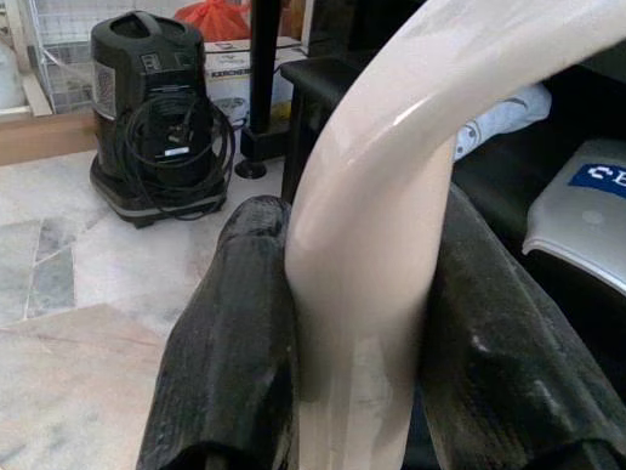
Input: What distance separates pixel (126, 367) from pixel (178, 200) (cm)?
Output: It comes to 39.0 cm.
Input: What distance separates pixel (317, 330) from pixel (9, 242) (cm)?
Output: It comes to 115.9 cm.
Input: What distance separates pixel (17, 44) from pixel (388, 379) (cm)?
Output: It comes to 173.0 cm.
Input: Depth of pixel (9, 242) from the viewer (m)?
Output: It's about 1.025 m away.
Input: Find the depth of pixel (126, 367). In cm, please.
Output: I'd estimate 84.6 cm.
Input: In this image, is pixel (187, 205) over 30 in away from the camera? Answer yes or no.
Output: yes
